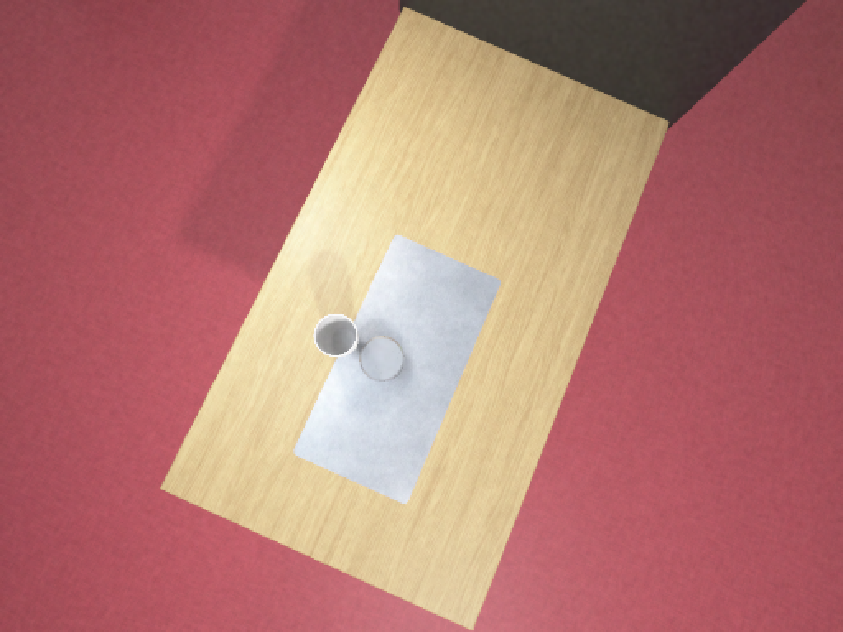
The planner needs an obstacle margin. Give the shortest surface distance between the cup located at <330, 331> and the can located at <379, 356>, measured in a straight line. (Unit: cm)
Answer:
~1.0 cm.
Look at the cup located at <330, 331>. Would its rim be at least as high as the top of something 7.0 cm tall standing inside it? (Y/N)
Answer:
Y.
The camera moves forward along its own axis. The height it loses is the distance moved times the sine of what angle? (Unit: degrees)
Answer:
~82 deg.
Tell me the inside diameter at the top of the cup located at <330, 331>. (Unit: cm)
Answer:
~6.9 cm.
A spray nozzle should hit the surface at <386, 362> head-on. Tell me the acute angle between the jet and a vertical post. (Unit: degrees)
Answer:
~0 deg.
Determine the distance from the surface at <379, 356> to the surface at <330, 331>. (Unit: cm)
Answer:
~10.6 cm.
